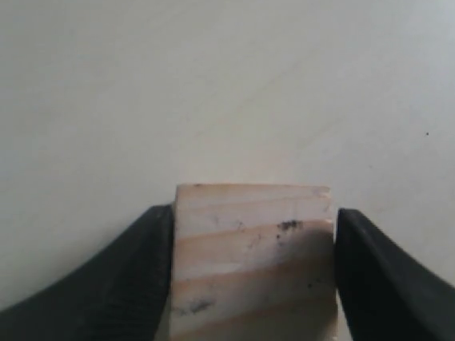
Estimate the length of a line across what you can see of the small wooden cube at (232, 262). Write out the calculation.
Real size ~ 3.6 cm
Edge pixels: (173, 262), (333, 262)
Apparent size = 333 - 173 = 160 px
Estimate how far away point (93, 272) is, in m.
0.078
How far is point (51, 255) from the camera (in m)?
0.152
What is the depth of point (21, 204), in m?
0.155
